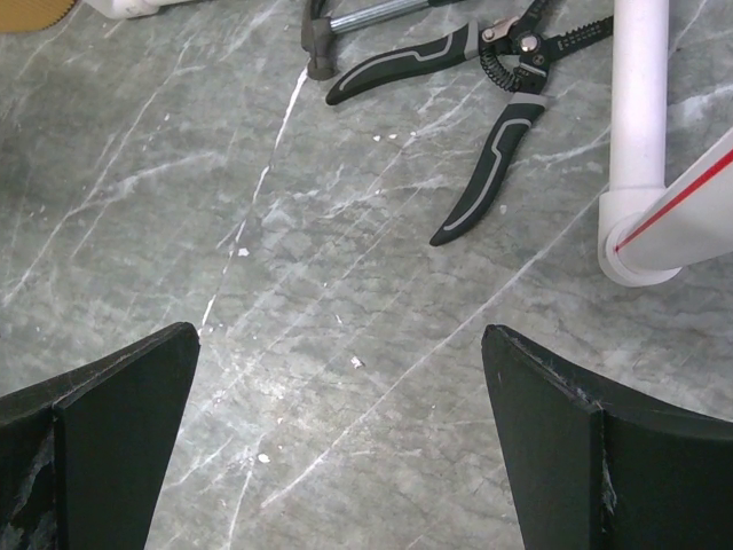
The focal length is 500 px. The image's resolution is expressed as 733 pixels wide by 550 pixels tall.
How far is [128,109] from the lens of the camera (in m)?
0.392

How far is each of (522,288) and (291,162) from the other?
0.174 meters

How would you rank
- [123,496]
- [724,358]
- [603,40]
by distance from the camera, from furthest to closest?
[603,40] > [724,358] > [123,496]

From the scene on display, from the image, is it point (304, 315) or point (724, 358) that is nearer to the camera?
point (724, 358)

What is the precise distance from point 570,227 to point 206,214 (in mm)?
247

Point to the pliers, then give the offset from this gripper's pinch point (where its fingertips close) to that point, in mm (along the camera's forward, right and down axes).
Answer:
[493, 69], offset (148, 84, -141)

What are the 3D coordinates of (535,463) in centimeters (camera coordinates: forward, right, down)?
(10.7, 3.6, 4.1)

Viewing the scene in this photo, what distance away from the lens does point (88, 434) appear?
9.0cm

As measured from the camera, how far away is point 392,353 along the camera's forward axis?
31.2 centimetres

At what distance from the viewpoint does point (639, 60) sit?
0.250 metres

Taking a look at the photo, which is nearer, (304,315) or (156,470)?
(156,470)

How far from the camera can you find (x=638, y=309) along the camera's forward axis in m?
0.269

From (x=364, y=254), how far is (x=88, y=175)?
0.251 meters

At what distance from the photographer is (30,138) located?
427 millimetres

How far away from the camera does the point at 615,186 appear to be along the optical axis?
25.6 cm

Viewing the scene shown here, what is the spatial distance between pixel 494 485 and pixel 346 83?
0.862 ft

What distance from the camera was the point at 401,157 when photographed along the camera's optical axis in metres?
0.317

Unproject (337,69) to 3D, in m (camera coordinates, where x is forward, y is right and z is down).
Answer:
(0.333, -0.020, -0.139)
